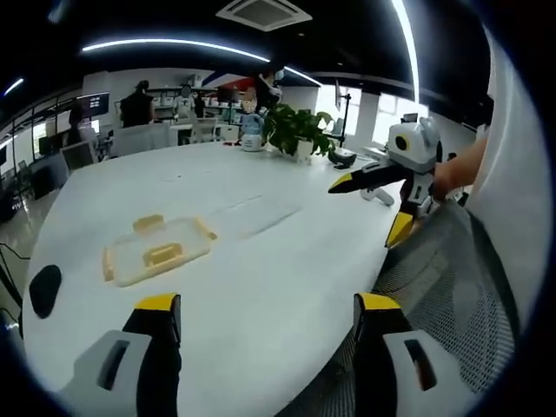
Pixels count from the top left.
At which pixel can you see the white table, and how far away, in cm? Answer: 261,252, 29 cm
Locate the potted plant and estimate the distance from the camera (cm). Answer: 295,130, 78 cm
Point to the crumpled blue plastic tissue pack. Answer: I don't see the crumpled blue plastic tissue pack anywhere in the frame.
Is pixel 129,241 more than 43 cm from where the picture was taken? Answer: Nope.
